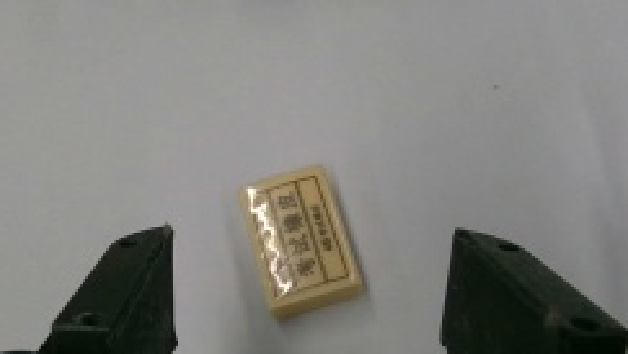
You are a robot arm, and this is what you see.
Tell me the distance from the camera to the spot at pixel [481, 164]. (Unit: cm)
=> 15.5
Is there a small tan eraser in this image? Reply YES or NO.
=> YES.
